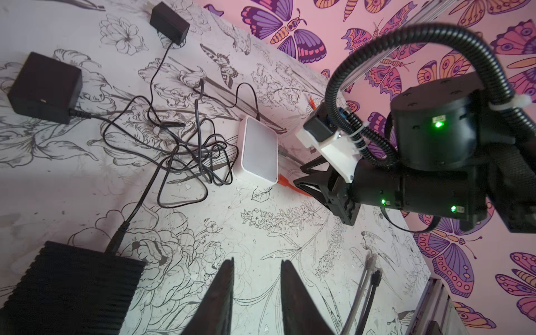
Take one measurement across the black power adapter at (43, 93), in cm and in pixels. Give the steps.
Actual span ≈ 5.3 cm
Edge pixels: (35, 117), (55, 59)
Apparent span = √((55 − 35)² + (117 − 59)²) = 61 px
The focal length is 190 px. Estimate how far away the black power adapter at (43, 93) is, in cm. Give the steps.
Distance = focal length × actual span ÷ apparent span = 190 × 5.3 ÷ 61 = 16.5 cm
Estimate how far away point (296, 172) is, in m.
0.372
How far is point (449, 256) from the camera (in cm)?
57.9
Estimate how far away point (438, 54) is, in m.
0.600
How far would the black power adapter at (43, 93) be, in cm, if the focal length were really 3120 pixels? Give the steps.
Distance = focal length × actual span ÷ apparent span = 3120 × 5.3 ÷ 61 = 271.1 cm
